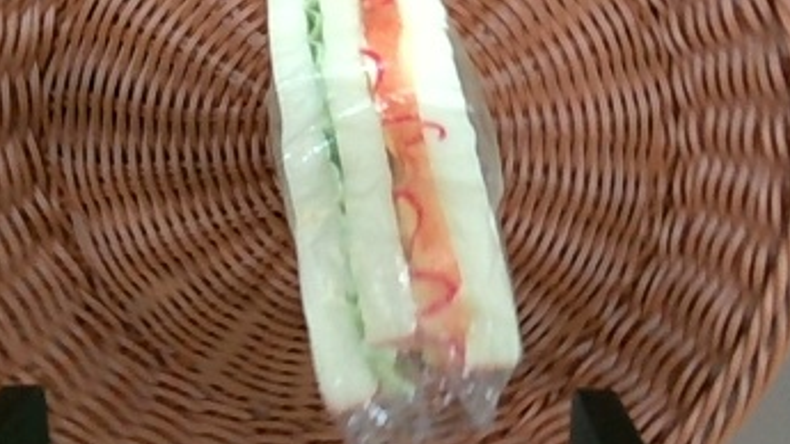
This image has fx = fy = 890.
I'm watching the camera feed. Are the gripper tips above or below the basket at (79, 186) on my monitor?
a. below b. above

a

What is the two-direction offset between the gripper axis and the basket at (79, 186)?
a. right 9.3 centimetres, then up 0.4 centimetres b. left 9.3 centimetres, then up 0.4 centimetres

b

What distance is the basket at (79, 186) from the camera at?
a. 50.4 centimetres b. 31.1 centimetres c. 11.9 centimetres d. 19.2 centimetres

b

